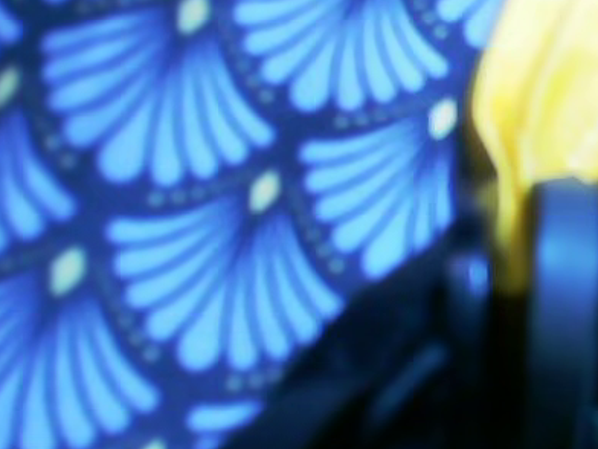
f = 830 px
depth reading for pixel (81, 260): 5.5 inches.
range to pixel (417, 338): 3.4 inches.
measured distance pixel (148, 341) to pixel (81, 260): 0.7 inches.
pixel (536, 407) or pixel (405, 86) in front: Pixel (536, 407).
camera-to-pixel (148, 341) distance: 5.3 inches.
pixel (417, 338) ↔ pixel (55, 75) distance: 3.3 inches.
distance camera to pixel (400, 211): 5.0 inches.
